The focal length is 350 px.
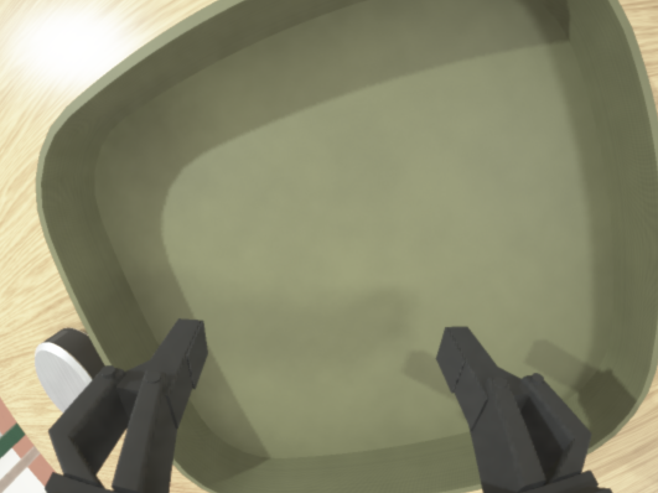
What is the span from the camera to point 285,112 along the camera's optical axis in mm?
156

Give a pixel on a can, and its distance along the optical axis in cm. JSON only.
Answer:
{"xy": [66, 366], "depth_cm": 19.0}

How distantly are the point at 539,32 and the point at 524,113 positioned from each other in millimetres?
44

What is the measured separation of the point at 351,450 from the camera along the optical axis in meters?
0.209

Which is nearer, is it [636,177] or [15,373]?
[636,177]

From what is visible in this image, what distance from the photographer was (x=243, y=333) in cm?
19.3

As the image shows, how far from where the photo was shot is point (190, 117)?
162mm

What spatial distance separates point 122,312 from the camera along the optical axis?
0.605ft

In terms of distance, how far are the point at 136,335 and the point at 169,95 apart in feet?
0.475

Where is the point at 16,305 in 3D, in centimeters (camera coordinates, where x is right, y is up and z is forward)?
(-29.6, -5.2, 23.3)

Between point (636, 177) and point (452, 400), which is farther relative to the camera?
point (452, 400)

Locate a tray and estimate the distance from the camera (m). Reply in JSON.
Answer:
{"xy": [369, 219], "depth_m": 0.165}

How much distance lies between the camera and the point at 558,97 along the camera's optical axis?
134 mm

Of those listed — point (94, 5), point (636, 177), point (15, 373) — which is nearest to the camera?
point (636, 177)

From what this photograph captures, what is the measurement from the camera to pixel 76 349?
0.651ft

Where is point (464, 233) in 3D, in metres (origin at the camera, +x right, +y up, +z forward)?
(0.065, 0.007, 0.160)

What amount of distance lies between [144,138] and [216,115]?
0.047m

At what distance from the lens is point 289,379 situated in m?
0.198

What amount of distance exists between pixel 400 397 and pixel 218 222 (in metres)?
0.144
